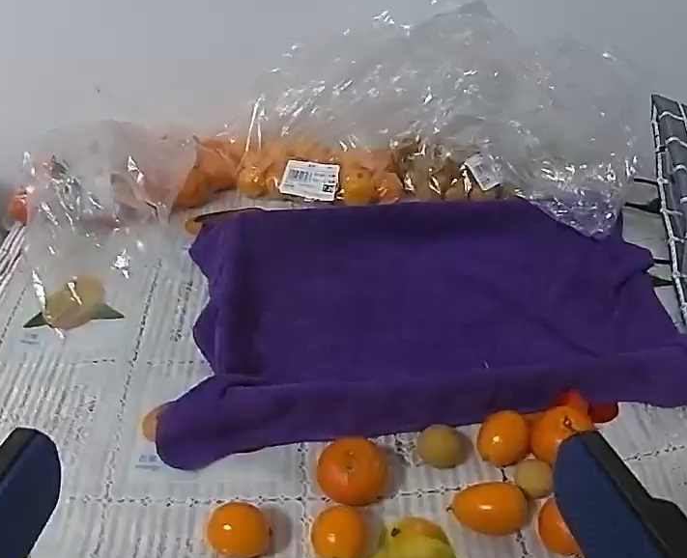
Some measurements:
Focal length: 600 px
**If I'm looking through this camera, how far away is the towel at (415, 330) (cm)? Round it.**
I'd say 44 centimetres.

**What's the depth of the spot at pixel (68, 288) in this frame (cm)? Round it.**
Approximately 46 centimetres.

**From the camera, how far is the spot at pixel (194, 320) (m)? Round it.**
The depth is 0.46 metres.

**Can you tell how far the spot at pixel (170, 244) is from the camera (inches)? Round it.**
Estimated at 21 inches.

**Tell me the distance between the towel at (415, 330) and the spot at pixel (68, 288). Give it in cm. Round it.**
That's roughly 28 centimetres.

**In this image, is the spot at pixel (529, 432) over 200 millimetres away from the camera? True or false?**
true

